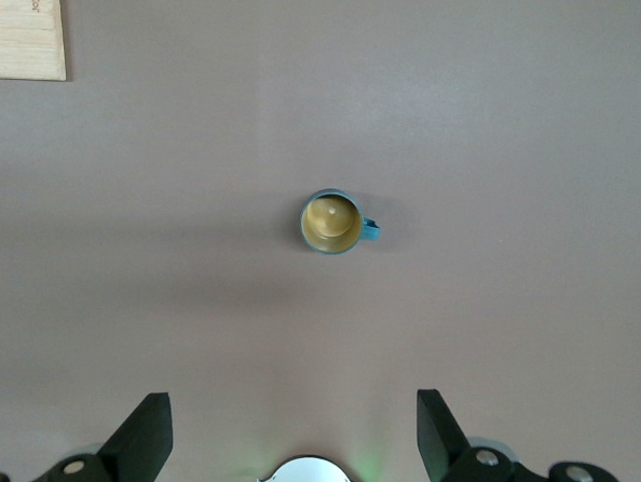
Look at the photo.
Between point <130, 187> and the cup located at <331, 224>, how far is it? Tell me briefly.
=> 31.1 cm
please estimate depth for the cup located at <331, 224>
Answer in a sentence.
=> The camera is 62.8 cm from the cup located at <331, 224>.
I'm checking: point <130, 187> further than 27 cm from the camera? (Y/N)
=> Y
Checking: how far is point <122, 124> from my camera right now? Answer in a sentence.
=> The depth is 61.4 cm.
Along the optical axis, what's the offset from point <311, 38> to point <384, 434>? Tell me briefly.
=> Around 12.1 cm deeper.
